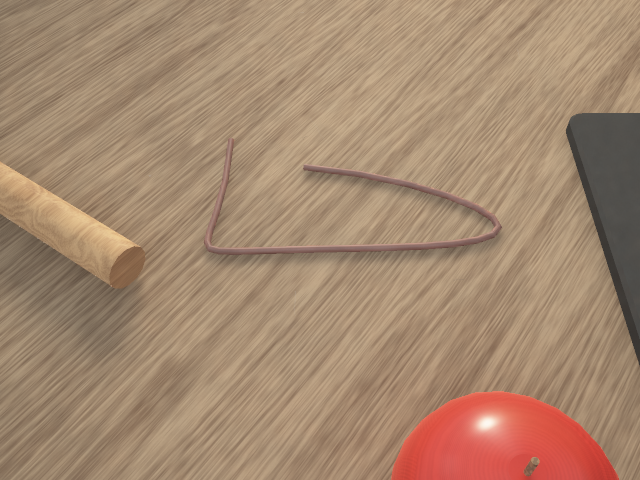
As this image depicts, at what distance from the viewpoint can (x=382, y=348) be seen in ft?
1.054

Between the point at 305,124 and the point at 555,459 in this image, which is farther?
the point at 305,124

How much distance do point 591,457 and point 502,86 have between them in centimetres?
29.2

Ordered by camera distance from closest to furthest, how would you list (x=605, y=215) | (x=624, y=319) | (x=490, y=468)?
(x=490, y=468)
(x=624, y=319)
(x=605, y=215)

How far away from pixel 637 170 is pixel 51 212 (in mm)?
329

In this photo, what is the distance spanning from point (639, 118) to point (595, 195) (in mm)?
77

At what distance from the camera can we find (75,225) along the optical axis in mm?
340

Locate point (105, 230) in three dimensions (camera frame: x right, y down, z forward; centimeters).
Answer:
(-11.2, -0.5, 34.0)

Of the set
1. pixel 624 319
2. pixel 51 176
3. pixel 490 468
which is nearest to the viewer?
pixel 490 468

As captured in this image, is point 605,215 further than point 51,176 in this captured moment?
No

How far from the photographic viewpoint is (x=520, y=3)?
20.01 inches

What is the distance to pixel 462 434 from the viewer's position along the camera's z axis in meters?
0.220

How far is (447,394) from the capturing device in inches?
12.03

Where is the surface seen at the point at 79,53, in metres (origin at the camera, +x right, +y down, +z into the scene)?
(-0.176, -0.136, 0.476)

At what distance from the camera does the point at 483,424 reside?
0.221m

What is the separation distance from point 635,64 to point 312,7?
24.0cm

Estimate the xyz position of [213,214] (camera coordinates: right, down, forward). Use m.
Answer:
(-0.061, -0.015, 0.372)

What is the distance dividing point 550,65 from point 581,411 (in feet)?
0.855

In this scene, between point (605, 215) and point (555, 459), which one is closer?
point (555, 459)

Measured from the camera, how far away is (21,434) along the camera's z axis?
29.6 cm

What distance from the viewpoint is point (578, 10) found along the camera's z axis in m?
0.501

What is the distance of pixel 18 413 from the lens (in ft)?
0.993

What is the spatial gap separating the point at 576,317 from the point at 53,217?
10.86 inches
